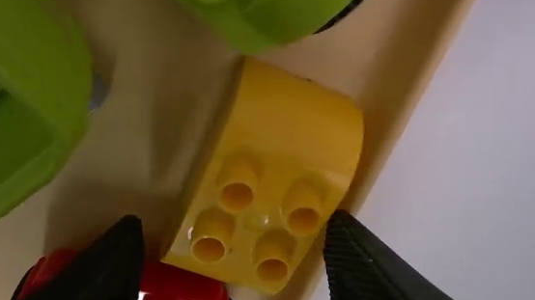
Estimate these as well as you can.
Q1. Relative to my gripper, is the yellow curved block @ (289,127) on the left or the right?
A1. right

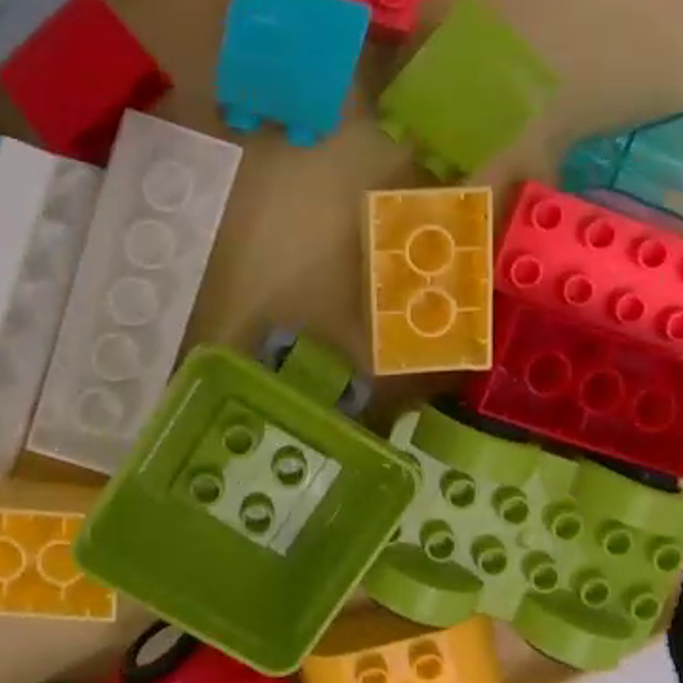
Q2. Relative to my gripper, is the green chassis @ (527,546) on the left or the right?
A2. right

